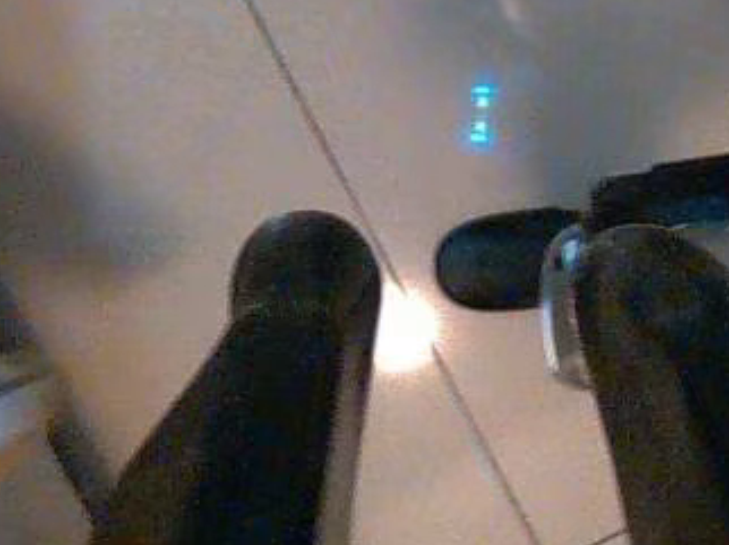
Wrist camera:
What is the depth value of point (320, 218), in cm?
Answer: Somewhere near 10.8 centimeters.
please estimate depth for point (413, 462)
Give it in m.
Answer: Somewhere near 0.647 meters.
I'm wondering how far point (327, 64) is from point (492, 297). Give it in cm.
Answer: approx 19.0 centimeters
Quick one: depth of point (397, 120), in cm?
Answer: Its depth is about 61.9 centimeters.
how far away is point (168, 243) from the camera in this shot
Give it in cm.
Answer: The depth is 64.1 centimeters.
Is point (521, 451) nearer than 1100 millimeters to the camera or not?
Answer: yes
